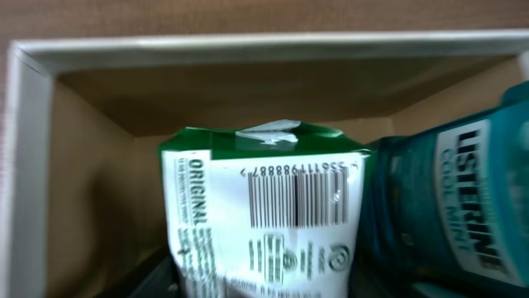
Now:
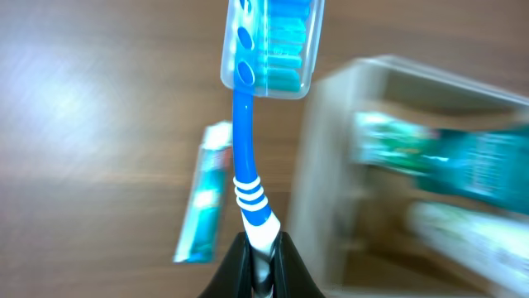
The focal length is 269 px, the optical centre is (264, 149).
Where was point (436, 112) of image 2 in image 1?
[368, 117]
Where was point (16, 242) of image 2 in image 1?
out of view
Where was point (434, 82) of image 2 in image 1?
[277, 60]
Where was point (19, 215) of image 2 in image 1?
out of view
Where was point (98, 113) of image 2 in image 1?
out of view
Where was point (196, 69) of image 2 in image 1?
out of view
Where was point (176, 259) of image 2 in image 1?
out of view
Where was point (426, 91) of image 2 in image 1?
[296, 86]
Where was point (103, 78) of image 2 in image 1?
out of view
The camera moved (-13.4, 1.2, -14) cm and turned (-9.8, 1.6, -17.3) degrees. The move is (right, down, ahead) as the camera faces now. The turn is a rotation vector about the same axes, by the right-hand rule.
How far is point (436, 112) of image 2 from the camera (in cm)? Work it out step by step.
In image 1: (368, 117)
Lens distortion: small
Corrected for the turn = (368, 117) rotated by (9.8, -1.6, 17.3) degrees = (374, 103)
Shift in x = 374 − 436 = -62 px
Pixels from centre = 374 − 264 = 110 px
Depth = (focal length × move right − pixels from centre × move ahead) ÷ shift = (269 × (-13.4) − 110 × (-14)) ÷ (-62) = (-3604.6 − (-1540)) ÷ (-62) = -2064.6 ÷ (-62) = 33.3 cm
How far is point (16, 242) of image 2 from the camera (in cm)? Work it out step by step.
In image 1: out of view, so can't triangulate
Estimated depth ≈ 24.8 cm
